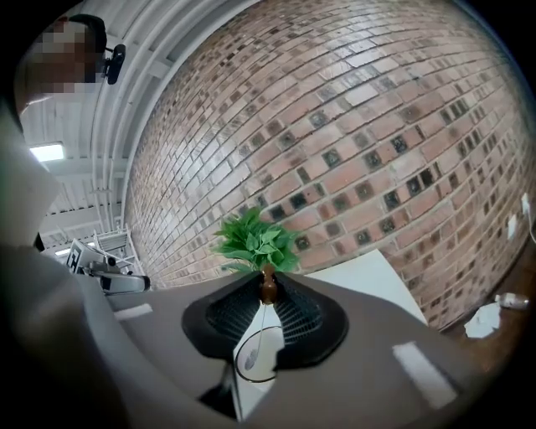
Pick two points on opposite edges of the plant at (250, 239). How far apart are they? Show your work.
Physical size ≈ 16.8 cm
Endpoints: (225, 239), (293, 239)
Size in the image = 293 - 225 = 68 px
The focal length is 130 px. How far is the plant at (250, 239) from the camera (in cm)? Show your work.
Distance from the camera = focal length * physical size / size in the image = 130 * 16.8 / 68 = 32.1 cm
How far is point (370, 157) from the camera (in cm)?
26.5
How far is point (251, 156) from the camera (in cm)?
40.4
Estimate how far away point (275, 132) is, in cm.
35.8
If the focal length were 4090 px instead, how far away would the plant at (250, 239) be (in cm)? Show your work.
Distance from the camera = focal length * physical size / size in the image = 4090 * 16.8 / 68 = 1010.5 cm
